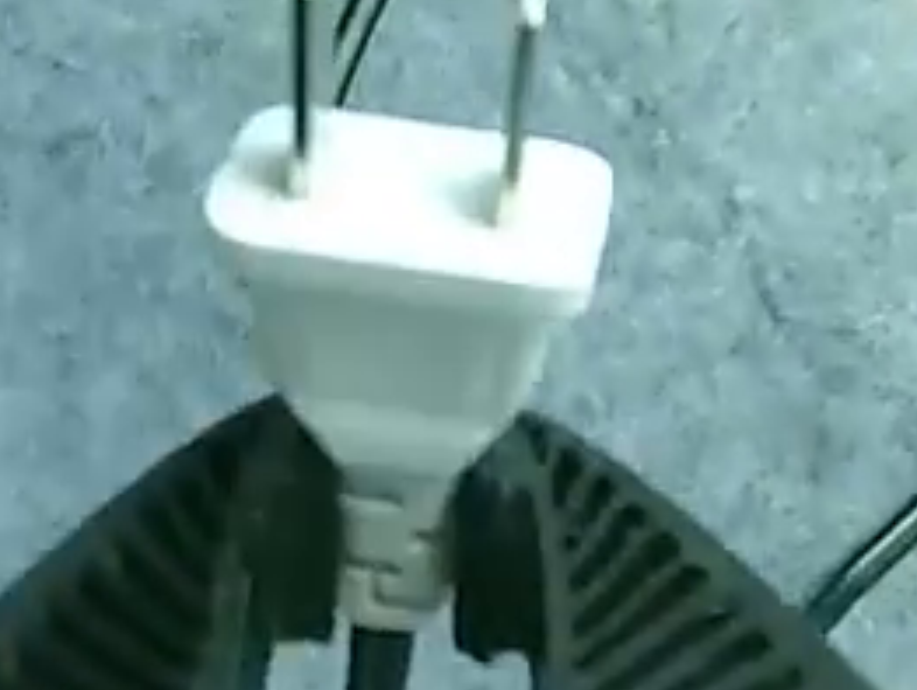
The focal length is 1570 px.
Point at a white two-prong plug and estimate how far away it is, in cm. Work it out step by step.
Pixel: (414, 260)
Opposite edges: (208, 208), (543, 350)
Size in the image = sqrt((543 - 208)^2 + (350 - 208)^2) = 364 px
Real size ≈ 2.6 cm
Depth = focal length * real size / size in the image = 1570 * 2.6 / 364 = 11.2 cm
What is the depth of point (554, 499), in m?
0.116
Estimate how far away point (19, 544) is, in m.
0.226
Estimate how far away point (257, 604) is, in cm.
10.6
